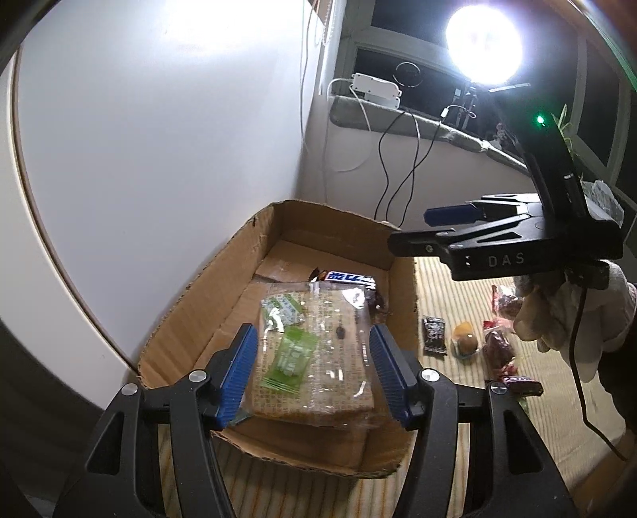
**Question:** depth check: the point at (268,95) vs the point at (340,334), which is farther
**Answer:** I'd go with the point at (268,95).

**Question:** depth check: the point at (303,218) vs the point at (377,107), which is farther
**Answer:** I'd go with the point at (377,107).

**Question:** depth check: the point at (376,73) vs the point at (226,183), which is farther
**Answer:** I'd go with the point at (376,73).

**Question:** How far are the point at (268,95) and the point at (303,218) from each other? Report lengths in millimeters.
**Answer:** It comes to 175 millimeters.

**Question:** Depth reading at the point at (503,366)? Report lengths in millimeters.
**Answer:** 189 millimeters.

